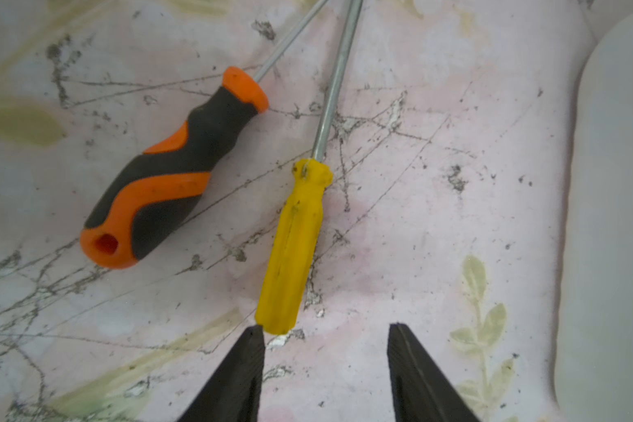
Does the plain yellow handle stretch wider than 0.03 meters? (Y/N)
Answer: N
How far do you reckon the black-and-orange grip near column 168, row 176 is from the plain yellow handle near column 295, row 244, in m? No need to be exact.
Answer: 0.05
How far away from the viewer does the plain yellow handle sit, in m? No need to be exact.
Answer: 0.11
